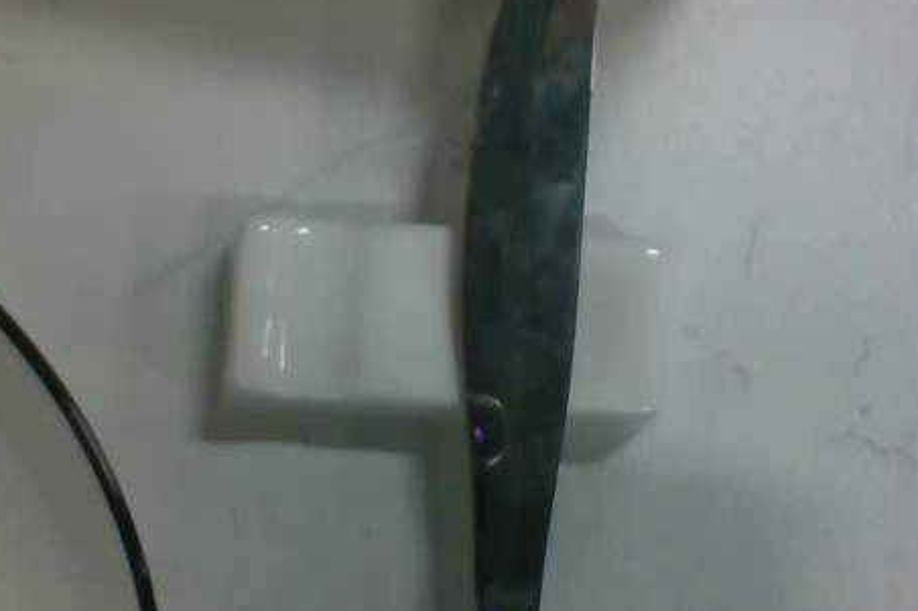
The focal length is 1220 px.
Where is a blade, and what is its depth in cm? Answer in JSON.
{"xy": [531, 132], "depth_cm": 19.2}
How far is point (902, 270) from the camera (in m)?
0.213
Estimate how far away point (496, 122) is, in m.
0.194
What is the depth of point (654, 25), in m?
0.217
